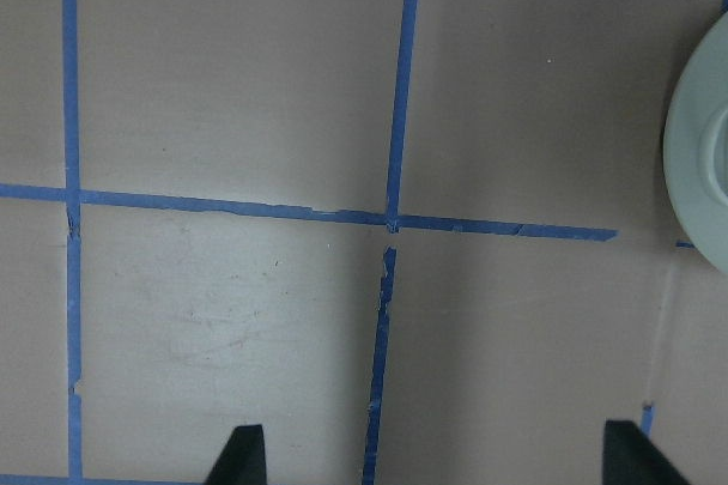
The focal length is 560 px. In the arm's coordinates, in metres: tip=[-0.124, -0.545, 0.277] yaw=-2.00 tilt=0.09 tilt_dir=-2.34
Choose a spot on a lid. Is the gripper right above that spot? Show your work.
Lid: at (716, 115)
Spot straight below the gripper: (373, 259)
Gap right in the image ~ 0.195 m
Gap up in the image ~ 0.098 m
Image right, in the arm's axes = (cos(yaw), sin(yaw)) = (cos(-2.00), sin(-2.00)) = (-0.416, -0.909)
Image up, in the arm's axes = (-sin(yaw), cos(yaw)) = (0.909, -0.416)
Move = gap right * image right + gap up * image up = 0.195 * (-0.416, -0.909) + 0.098 * (0.909, -0.416) = (0.008, -0.218) m
Goal = tip + move = (-0.124, -0.545) + (0.008, -0.218) = (-0.116, -0.763) m
Distance to move = sqrt(0.008**2 + (-0.218)**2) = 0.218 m
Lined up (within 0.02 m)? 0.218 >= 0.02, so no
